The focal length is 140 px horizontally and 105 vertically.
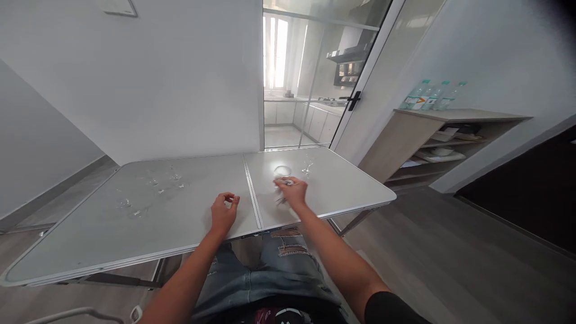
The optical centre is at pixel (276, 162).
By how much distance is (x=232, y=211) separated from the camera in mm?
425

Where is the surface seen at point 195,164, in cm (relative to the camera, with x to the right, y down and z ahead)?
(-42.3, 1.3, 72.5)

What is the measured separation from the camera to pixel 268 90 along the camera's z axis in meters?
3.028

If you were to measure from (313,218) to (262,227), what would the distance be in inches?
7.08

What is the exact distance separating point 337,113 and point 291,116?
1.244 meters

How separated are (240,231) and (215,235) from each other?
0.291 feet

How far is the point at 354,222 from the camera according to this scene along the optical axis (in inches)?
33.55

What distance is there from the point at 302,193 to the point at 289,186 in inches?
1.89

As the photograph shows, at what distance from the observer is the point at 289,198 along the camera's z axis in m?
0.428

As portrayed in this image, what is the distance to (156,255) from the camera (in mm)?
379

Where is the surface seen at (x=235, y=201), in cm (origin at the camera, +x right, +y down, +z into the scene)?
(-13.4, 17.0, 45.6)

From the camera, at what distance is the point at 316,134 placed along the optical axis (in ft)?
7.870

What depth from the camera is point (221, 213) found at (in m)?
0.416

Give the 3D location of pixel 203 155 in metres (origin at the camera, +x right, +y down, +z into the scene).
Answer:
(-0.382, -0.049, 0.729)

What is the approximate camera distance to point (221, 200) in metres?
0.437

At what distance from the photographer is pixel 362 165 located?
1352 millimetres
